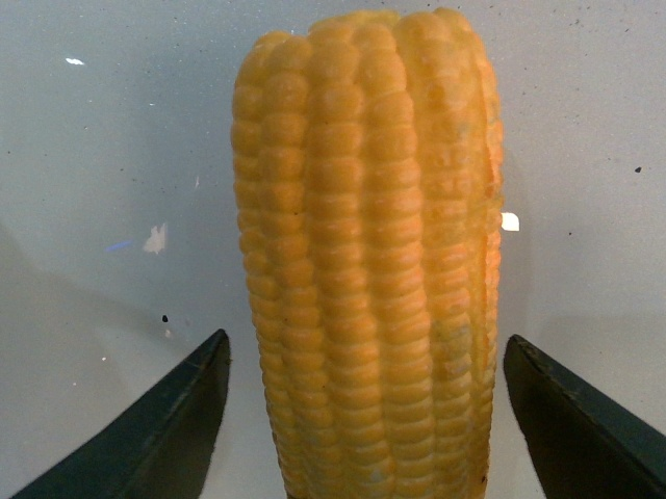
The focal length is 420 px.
At what distance from the camera does the point at 172,176 appear? Roughly is fine.
0.12m
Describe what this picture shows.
A camera looks down past two dark gripper fingertips at a yellow object with rows of kernels on a scuffed grey surface.
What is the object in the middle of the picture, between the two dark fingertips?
A yellow corn cob
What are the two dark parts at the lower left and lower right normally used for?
They are used to grip and hold objects.
How far off is the husked corn cob seen at 369,260 from whoever took this picture? Roughly is fine.
0.07m
What distance separates the point at 449,373 from the camera? Roughly is fine.
0.07m
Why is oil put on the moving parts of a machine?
Oil reduces friction and wear between the parts.
What's farther from the viewpoint: the point at 141,259 or the point at 603,171?
the point at 141,259
